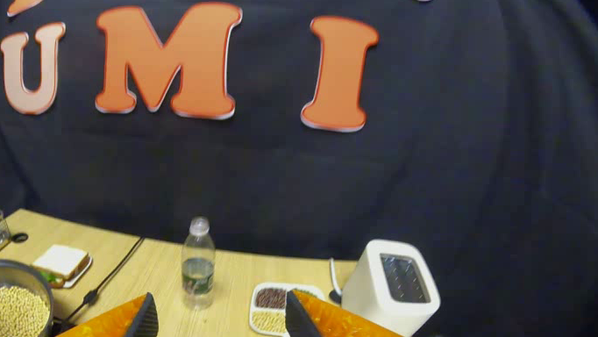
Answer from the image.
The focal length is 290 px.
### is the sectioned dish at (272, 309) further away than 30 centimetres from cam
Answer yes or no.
yes

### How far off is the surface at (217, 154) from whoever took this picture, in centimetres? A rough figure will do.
Depth: 64 centimetres.

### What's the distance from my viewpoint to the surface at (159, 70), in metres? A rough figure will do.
It's 0.55 metres away.

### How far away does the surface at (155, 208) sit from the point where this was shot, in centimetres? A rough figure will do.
68 centimetres, roughly.

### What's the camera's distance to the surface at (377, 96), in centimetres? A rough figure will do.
Around 63 centimetres.

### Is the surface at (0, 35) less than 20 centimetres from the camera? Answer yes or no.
no

